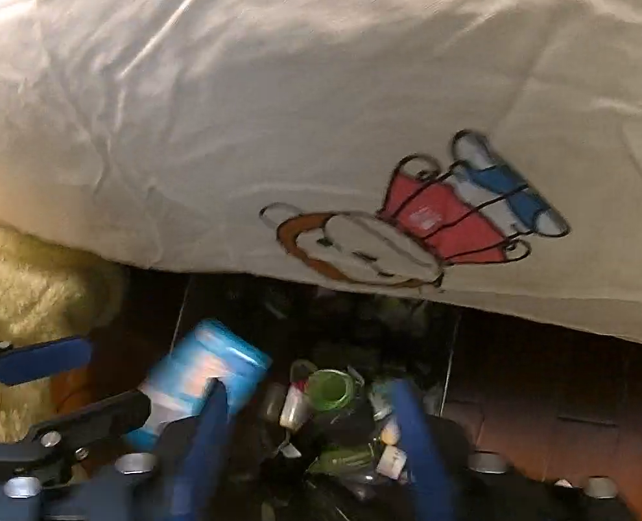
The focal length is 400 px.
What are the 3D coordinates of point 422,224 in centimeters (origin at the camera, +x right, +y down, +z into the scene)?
(3.2, -1.2, 12.4)

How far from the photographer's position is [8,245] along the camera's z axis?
26.9 centimetres

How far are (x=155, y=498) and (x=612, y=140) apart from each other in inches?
4.81

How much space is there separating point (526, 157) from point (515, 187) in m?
0.012

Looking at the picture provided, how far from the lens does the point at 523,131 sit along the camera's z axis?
78mm

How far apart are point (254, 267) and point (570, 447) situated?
39.0cm

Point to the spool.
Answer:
(331, 389)

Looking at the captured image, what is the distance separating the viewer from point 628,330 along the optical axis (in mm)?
146

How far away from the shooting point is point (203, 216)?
6.37 inches

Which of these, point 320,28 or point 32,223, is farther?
point 32,223

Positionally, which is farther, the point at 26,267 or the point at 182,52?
the point at 26,267

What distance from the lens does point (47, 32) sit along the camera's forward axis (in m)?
0.086

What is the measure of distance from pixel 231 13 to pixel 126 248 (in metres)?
0.189

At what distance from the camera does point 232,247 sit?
0.188 meters

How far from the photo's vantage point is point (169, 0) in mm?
73

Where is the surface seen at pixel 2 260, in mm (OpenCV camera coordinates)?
(-273, -6, 264)

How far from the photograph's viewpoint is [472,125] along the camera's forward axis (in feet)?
0.271

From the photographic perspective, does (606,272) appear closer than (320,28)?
No
